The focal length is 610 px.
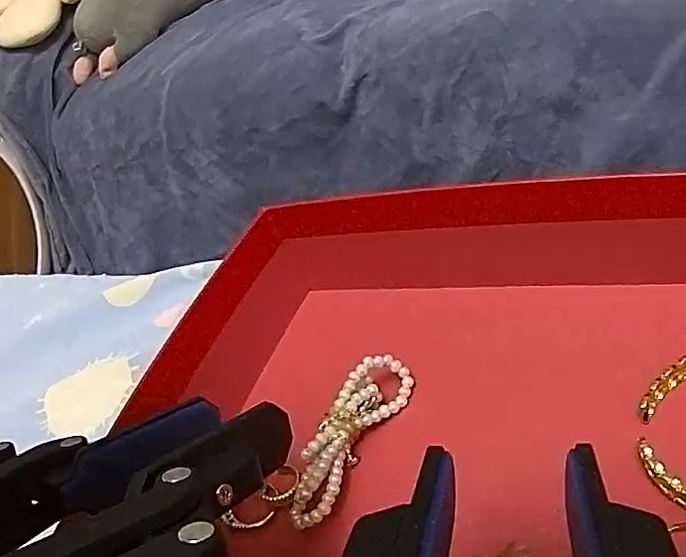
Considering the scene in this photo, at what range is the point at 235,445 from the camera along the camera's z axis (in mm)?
150

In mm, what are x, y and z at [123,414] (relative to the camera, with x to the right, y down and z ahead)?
(-79, 45, 201)

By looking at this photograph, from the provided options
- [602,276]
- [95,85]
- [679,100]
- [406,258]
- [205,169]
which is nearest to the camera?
[602,276]

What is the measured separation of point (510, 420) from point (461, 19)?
1.766ft

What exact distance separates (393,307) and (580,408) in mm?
97

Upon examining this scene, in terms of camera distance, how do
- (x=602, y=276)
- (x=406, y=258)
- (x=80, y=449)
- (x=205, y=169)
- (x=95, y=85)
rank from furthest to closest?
(x=95, y=85), (x=205, y=169), (x=406, y=258), (x=602, y=276), (x=80, y=449)

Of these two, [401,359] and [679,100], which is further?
[679,100]

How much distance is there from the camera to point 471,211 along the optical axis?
0.725 ft

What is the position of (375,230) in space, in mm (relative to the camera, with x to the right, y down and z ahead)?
(13, -19, 247)

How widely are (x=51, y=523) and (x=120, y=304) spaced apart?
0.221 metres

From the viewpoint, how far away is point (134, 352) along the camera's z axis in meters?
0.312

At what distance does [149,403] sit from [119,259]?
3.215ft

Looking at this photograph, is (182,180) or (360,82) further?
(182,180)

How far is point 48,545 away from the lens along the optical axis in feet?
0.314

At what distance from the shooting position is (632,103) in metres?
0.540

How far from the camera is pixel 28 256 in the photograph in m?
1.123

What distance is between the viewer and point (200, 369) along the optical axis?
0.763 ft

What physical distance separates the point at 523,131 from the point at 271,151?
350mm

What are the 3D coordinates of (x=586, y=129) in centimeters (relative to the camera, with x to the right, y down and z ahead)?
(24.4, -15.7, 58.0)

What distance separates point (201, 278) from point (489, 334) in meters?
0.182

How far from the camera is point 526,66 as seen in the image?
1.929 feet

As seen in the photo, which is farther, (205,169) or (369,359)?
(205,169)

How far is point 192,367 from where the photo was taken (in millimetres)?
229
